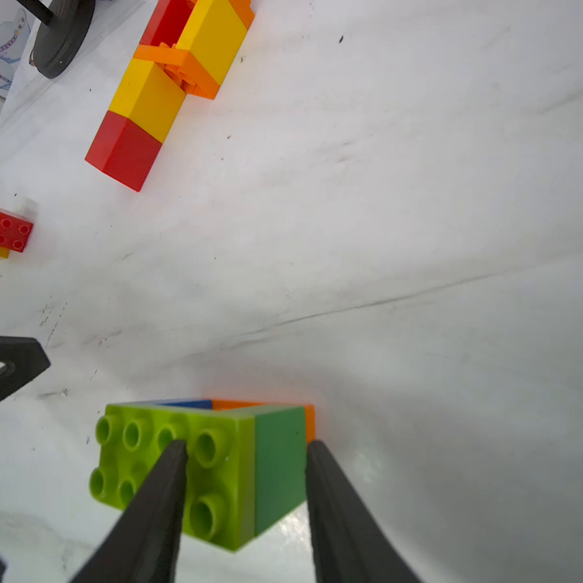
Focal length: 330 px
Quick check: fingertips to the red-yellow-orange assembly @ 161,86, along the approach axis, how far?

19.5 centimeters

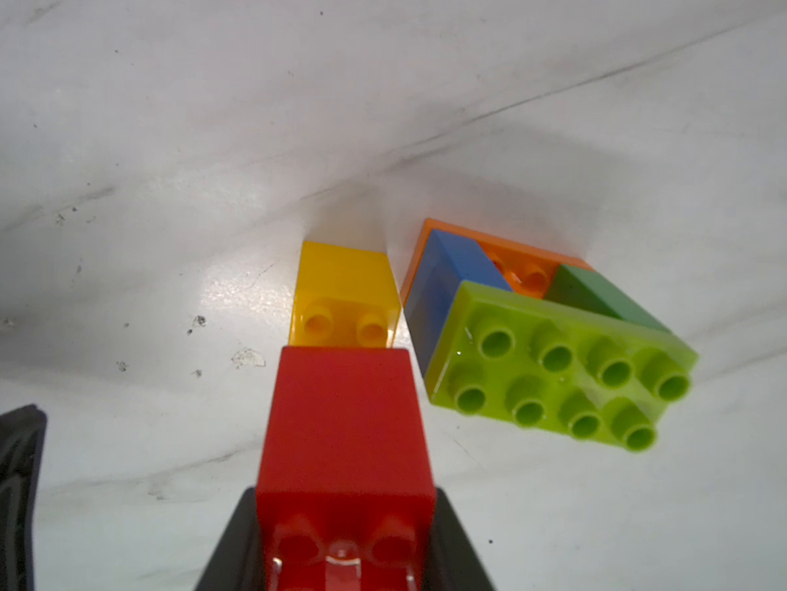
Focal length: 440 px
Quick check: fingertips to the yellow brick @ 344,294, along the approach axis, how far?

4.8 centimeters

